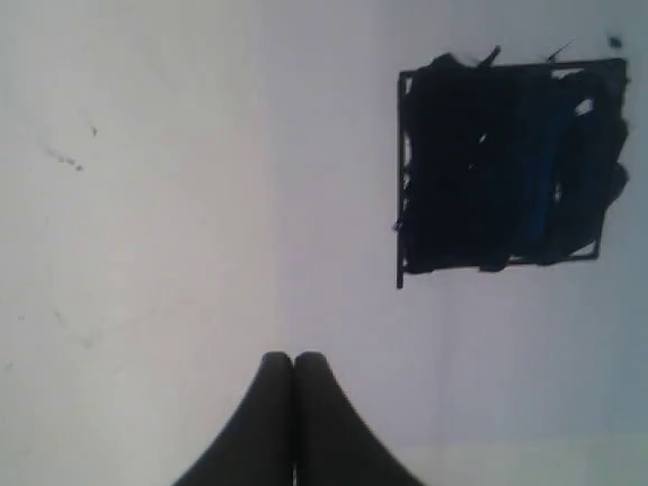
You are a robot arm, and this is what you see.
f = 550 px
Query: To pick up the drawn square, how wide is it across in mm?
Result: 88 millimetres
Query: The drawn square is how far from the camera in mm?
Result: 214 millimetres
